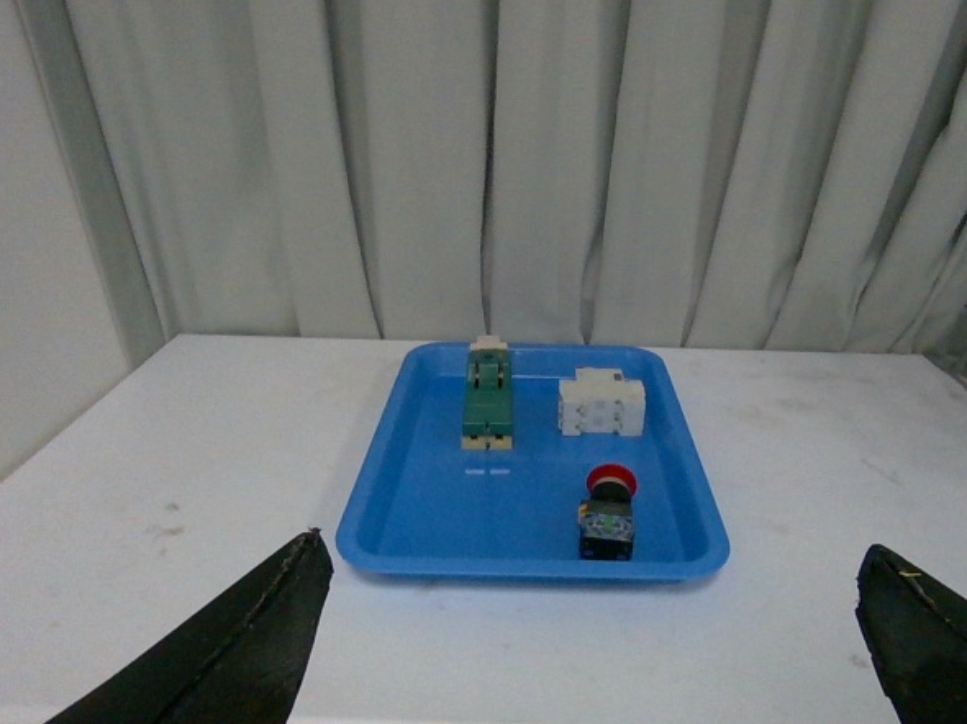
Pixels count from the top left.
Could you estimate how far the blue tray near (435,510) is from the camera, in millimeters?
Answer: 507mm
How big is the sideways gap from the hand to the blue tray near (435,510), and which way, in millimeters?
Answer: Left by 77mm
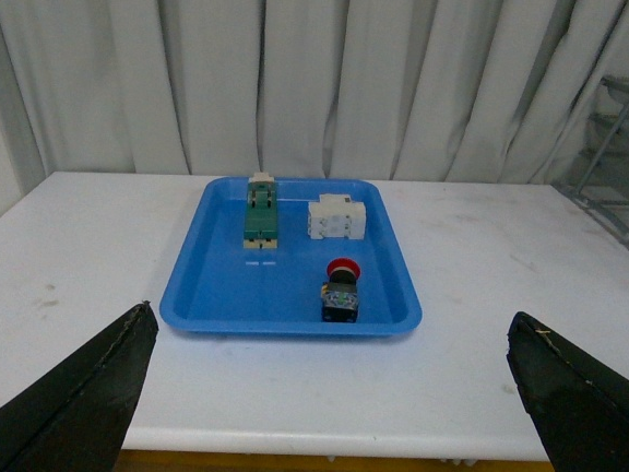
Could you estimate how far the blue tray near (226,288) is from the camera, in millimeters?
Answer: 506mm
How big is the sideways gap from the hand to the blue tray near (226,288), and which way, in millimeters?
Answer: Left by 77mm
